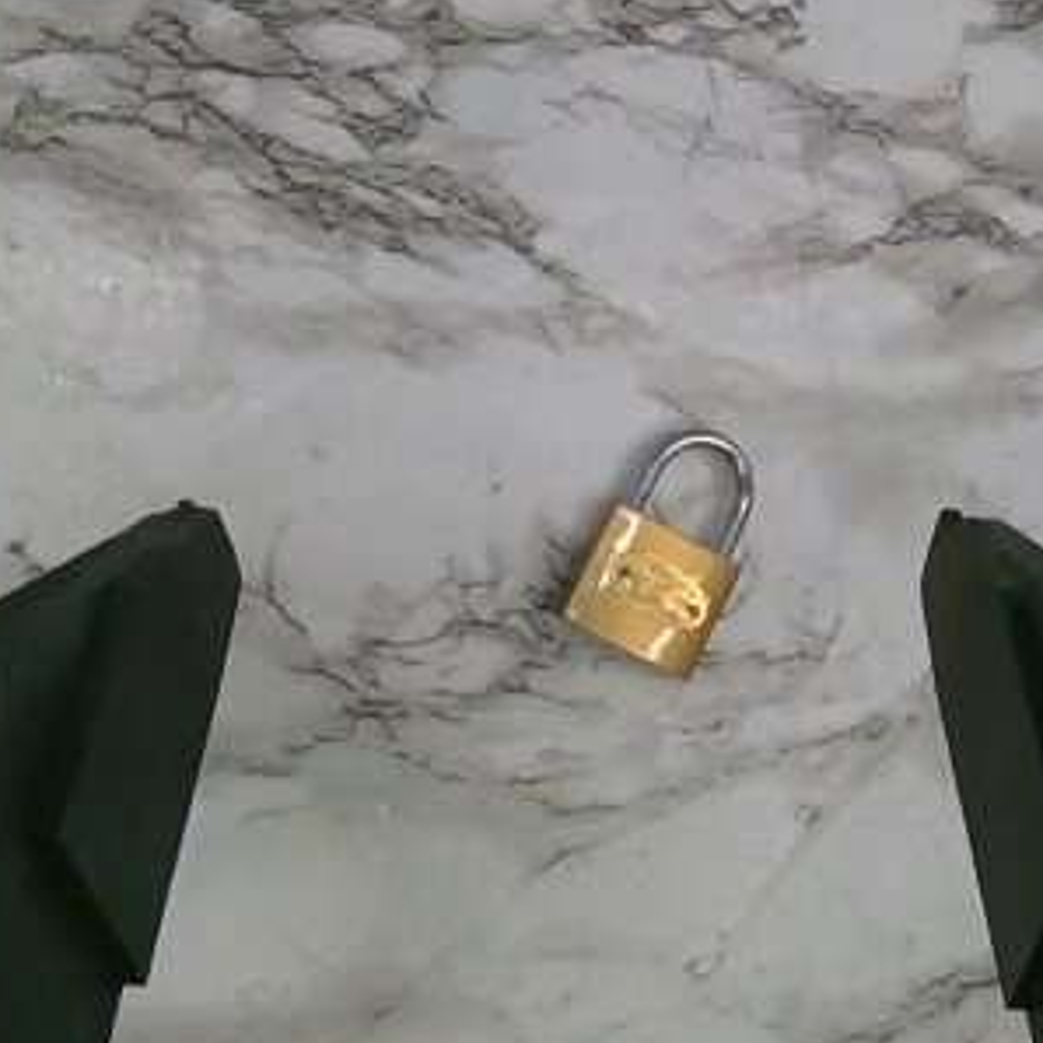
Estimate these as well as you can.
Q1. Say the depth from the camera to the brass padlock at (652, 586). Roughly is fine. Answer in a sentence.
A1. The range from the camera to the brass padlock at (652, 586) is 33 centimeters.

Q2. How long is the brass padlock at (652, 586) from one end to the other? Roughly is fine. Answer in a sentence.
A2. The length of the brass padlock at (652, 586) is about 6 centimeters.

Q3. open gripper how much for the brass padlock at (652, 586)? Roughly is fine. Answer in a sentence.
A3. The span of the brass padlock at (652, 586) from edge to edge is 4 centimeters.

